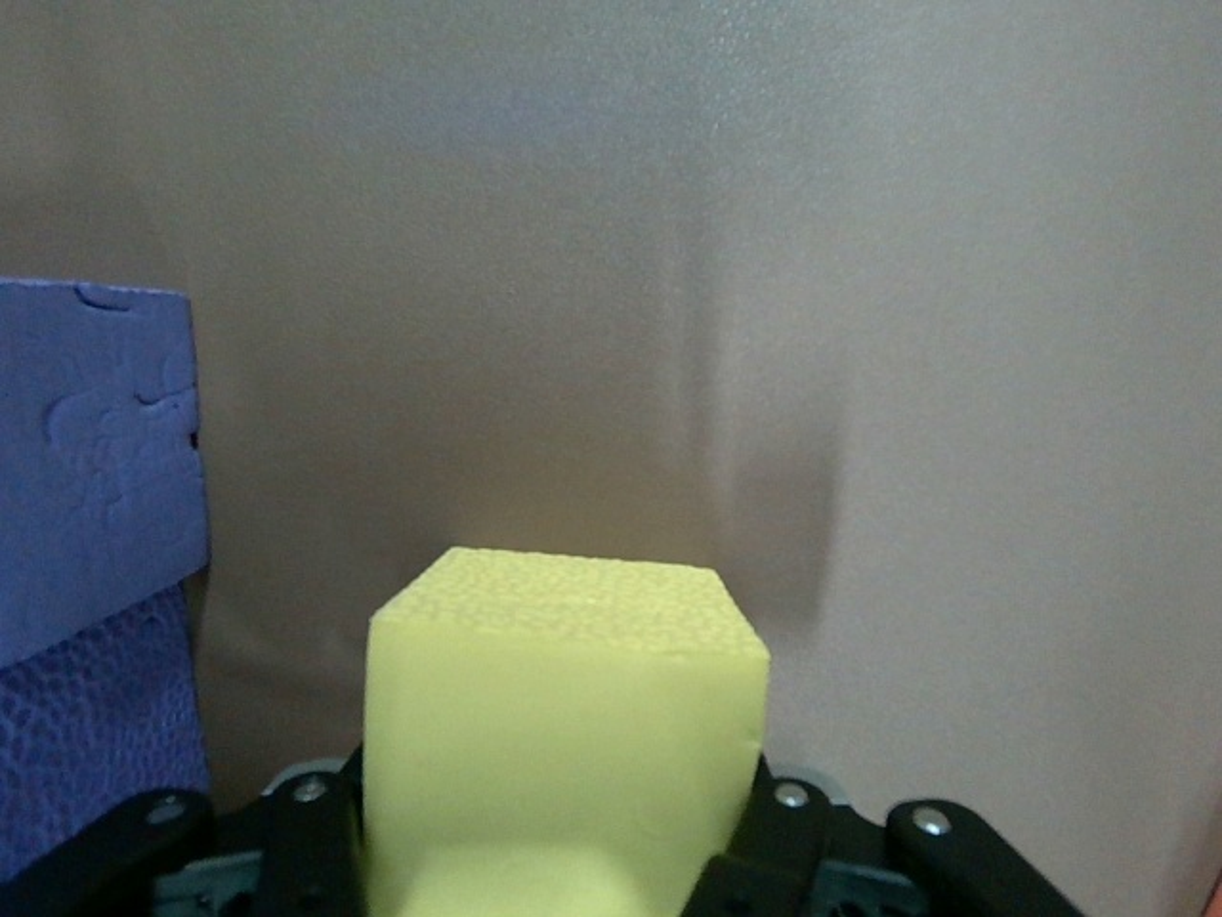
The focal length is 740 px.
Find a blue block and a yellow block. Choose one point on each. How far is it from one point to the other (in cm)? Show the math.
Blue block: at (104, 516), depth ≈ 13.2 cm
Yellow block: at (566, 705), depth ≈ 10.7 cm
Difference in the image plane ≈ 8.9 cm
Depth difference = 13.2 - 10.7 = 2.5 cm
Distance = sqrt(difference in the image plane^2 + depth difference^2) = sqrt(8.9^2 + 2.5^2) = 9.2 cm
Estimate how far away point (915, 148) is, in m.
0.149
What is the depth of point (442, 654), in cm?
10.6
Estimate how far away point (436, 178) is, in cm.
15.2
